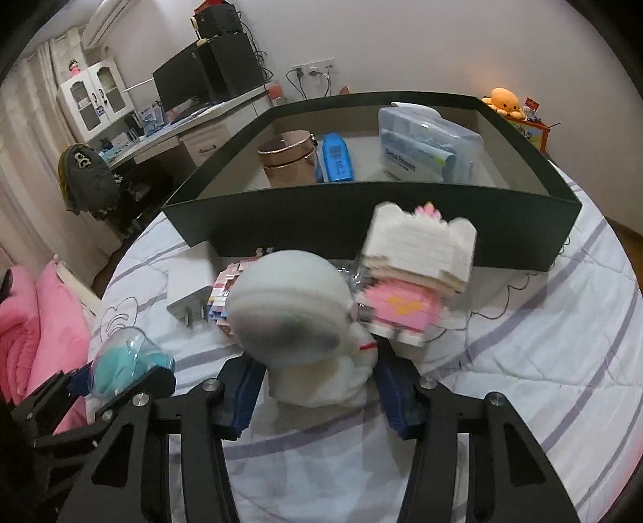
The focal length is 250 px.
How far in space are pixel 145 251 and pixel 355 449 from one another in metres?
0.267

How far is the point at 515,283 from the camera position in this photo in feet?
0.369

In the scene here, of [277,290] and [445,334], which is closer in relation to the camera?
[277,290]

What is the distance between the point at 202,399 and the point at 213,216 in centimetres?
11.9

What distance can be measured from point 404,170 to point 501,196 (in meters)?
0.099

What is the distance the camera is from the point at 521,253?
10.8 cm

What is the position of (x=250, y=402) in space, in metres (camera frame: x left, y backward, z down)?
(0.025, -0.081, 0.047)

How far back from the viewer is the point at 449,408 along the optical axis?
62mm

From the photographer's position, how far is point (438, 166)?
13.7cm

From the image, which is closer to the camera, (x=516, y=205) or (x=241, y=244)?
(x=516, y=205)

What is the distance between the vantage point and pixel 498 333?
10.0cm

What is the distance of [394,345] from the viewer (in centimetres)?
11.4

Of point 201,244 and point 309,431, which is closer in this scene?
point 309,431

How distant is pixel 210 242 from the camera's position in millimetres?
175

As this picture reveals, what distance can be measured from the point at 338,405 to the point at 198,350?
0.091 m

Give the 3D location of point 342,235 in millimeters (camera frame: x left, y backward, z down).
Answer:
(-14, -138, -23)

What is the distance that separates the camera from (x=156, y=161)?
4.671ft
